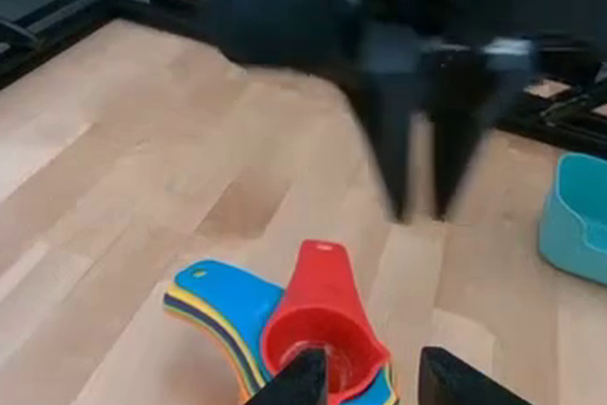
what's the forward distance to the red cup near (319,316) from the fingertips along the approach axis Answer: 193 millimetres
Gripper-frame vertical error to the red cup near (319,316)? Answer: 78 millimetres down
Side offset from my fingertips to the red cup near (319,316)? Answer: 8 millimetres to the left
